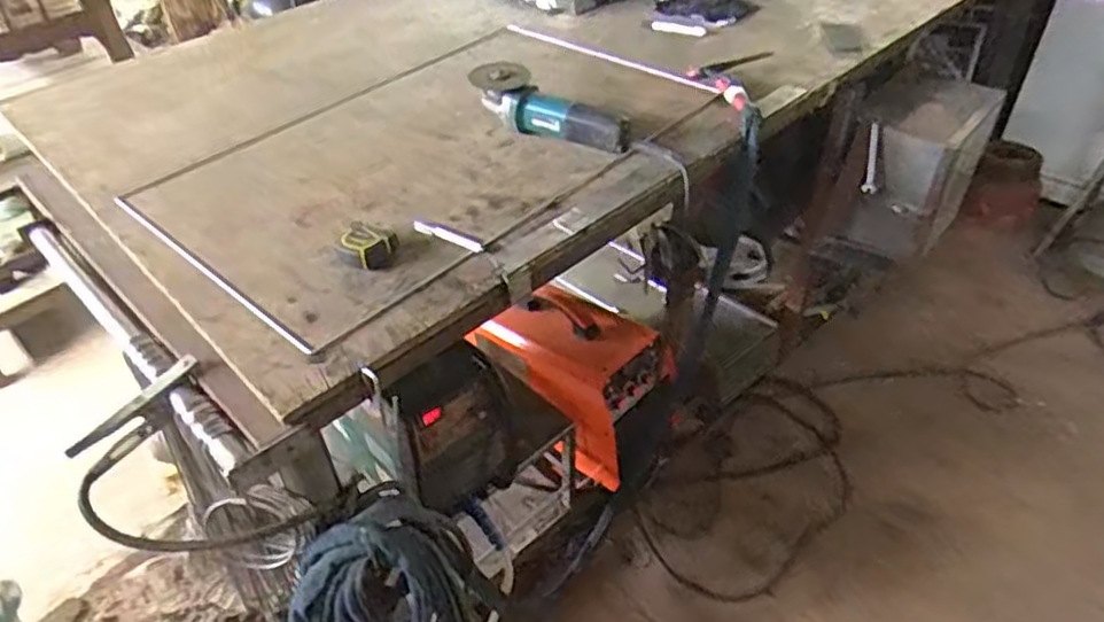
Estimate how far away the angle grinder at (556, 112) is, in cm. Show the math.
Opposite edges: (469, 72), (623, 152)
Actual size ≈ 29.6 cm
Size in pixels = √((623 − 469)² + (152 − 72)²) = 174 px
Focal length ≈ 770 px
Distance = focal length × actual size / size in pixels = 770 × 29.6 / 174 = 131.0 cm
